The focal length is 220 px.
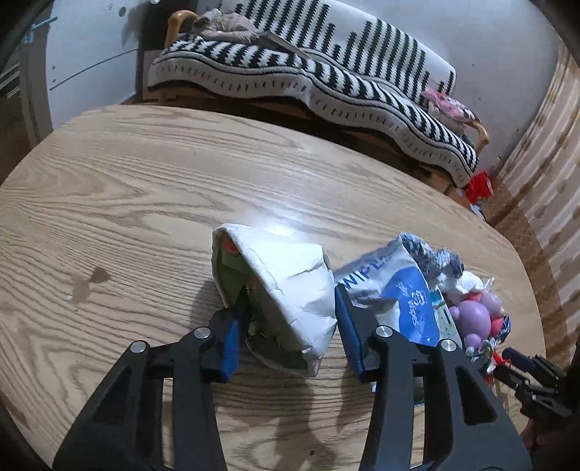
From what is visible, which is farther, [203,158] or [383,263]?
[203,158]

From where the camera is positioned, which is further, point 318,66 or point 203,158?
point 318,66

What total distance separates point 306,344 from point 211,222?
0.129m

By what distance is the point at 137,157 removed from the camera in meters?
0.193

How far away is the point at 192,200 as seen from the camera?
181mm

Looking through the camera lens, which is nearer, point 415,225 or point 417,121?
point 415,225

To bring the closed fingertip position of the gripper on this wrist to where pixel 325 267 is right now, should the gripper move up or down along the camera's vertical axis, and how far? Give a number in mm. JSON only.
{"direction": "up", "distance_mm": 19}

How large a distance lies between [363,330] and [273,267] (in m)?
0.043

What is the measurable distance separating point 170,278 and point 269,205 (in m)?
0.109

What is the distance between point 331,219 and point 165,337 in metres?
0.178

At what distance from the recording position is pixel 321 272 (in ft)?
0.319

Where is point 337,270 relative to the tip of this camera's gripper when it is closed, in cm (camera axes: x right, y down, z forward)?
(3.7, -0.6, 4.0)

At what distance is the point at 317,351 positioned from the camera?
8.5 centimetres

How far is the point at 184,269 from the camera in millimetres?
144

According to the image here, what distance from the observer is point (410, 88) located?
101.9cm

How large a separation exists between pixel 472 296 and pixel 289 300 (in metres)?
0.227

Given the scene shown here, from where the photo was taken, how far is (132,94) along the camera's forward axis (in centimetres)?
96.1

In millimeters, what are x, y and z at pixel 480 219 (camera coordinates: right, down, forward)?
(450, -36, 388)

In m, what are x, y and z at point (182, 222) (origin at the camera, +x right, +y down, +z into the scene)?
(-0.088, -0.009, 0.165)

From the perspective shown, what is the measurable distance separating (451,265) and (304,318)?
18.3 centimetres

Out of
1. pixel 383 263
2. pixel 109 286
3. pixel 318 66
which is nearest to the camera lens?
pixel 109 286

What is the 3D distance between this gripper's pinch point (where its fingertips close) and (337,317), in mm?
44

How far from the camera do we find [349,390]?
123 mm

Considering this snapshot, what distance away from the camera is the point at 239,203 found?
0.641 ft

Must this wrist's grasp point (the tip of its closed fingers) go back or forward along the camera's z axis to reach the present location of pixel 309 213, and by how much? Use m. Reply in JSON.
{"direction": "forward", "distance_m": 0.083}

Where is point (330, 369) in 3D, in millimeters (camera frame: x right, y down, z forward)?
(27, 92, 130)

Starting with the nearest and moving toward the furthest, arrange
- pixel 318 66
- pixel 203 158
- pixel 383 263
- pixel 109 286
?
pixel 109 286 → pixel 383 263 → pixel 203 158 → pixel 318 66
